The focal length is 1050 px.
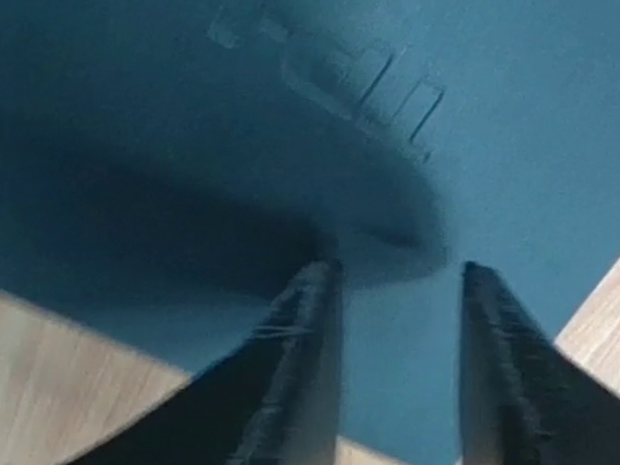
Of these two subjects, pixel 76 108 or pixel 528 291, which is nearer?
pixel 76 108

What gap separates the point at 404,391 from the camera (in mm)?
166

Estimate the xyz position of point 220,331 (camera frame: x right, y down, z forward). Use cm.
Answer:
(-1.2, 1.4, 15.3)

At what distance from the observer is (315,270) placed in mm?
144

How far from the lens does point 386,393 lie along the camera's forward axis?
0.543 ft

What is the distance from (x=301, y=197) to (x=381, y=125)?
15mm

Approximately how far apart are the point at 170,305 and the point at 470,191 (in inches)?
1.79

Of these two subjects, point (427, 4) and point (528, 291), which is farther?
point (528, 291)

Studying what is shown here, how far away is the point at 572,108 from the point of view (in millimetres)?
149

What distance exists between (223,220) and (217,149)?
11 mm

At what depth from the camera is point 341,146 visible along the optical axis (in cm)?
14.3

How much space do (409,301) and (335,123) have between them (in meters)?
0.03

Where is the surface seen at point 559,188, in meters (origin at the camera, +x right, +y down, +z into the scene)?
(0.038, -0.007, 0.155)

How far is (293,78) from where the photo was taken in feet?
0.45

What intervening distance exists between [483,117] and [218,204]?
39 millimetres

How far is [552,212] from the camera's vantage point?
0.16m

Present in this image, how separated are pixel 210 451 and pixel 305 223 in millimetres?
66

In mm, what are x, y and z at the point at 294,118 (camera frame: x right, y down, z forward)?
(-2, -15, 139)

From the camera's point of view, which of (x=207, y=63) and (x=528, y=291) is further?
(x=528, y=291)

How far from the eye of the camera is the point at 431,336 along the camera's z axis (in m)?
0.16

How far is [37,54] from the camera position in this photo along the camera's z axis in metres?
0.13
